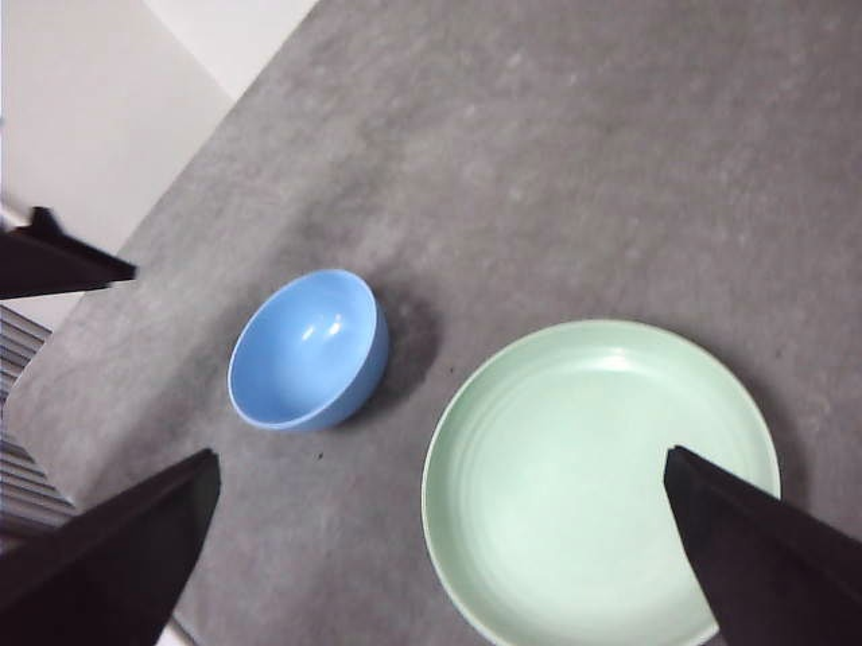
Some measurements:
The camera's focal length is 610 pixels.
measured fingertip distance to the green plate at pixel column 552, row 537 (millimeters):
258
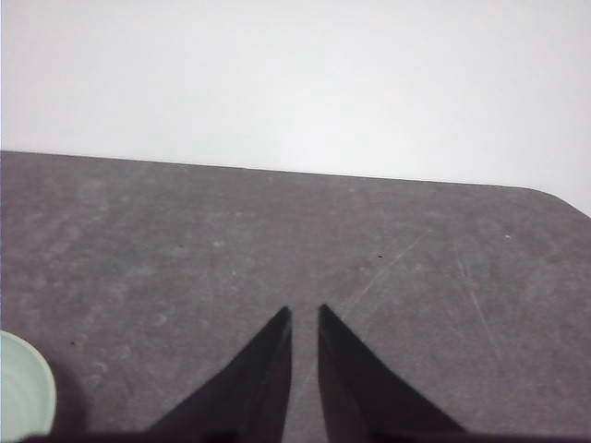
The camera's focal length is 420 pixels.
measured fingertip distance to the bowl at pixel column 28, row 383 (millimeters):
234
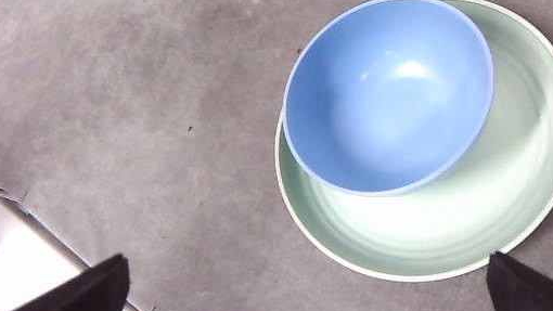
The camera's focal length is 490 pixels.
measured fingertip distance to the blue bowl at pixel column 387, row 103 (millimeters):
252
